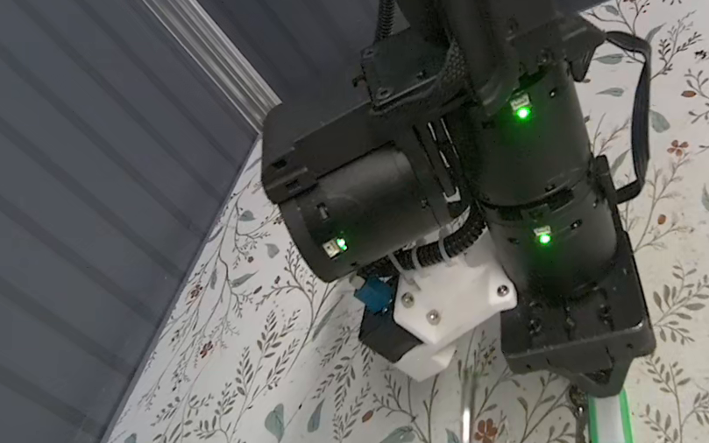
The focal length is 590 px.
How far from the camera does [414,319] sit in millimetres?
294

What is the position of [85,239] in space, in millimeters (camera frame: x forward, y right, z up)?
(674, -267, -12)

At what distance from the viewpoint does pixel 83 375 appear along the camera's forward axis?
0.65 meters

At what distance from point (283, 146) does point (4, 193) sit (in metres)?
0.50

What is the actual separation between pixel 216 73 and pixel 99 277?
30.1cm

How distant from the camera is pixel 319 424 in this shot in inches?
18.22

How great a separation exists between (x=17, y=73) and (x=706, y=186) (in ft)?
2.11

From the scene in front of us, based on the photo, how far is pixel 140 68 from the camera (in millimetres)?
758

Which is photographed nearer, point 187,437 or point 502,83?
point 502,83

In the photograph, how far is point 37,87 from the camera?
659mm

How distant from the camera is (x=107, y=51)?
0.73 meters

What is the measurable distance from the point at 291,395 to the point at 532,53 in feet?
1.23

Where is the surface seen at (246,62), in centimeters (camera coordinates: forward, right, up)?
(84.6, -14.3, 21.1)

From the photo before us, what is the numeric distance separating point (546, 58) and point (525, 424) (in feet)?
0.79

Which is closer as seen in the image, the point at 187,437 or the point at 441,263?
the point at 441,263

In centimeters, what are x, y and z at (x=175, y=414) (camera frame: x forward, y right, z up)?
(57.4, -14.7, -15.3)

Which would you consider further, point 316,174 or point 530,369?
point 530,369

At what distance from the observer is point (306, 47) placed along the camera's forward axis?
803 millimetres

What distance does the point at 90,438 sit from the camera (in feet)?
2.12

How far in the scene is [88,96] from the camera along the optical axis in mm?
700

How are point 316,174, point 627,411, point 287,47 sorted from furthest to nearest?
point 287,47
point 627,411
point 316,174

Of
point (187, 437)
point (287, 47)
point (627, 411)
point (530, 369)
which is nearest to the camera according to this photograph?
point (530, 369)

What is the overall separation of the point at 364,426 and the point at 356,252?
9.19 inches
